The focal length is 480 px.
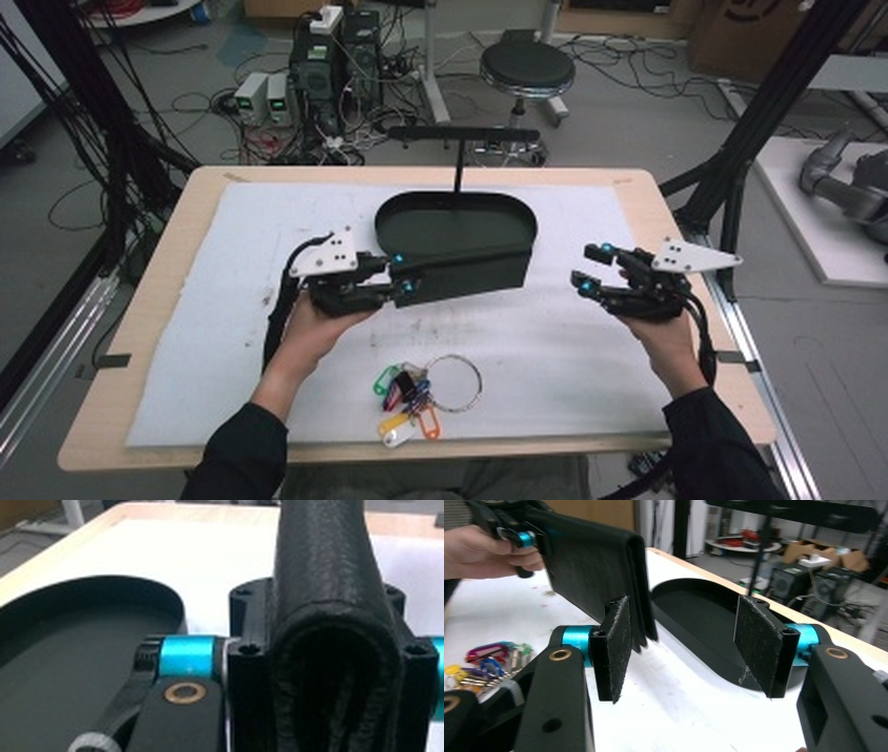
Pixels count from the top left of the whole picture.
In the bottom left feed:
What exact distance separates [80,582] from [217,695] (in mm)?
361

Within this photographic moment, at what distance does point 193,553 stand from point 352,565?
0.438 m

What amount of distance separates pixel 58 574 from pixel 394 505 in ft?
6.946

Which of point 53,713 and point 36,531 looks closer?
point 53,713

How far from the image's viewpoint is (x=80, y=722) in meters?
0.312

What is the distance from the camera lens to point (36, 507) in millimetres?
2579

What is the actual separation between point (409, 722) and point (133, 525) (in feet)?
1.816

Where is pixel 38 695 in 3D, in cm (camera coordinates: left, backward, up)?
(12.3, -34.0, -4.7)

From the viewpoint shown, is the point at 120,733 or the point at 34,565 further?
the point at 34,565

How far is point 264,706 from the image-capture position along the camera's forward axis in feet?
0.262

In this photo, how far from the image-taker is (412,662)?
7.5 cm

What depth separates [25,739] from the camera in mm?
307

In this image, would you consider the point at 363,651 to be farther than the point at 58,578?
No

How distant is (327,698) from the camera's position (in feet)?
0.251

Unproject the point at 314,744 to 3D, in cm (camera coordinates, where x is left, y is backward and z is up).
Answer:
(-1.6, -8.0, -2.0)

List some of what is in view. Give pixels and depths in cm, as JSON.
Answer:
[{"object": "wallet", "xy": [332, 558], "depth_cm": 7.4}]

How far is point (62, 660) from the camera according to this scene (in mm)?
371

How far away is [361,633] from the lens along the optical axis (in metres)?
0.067
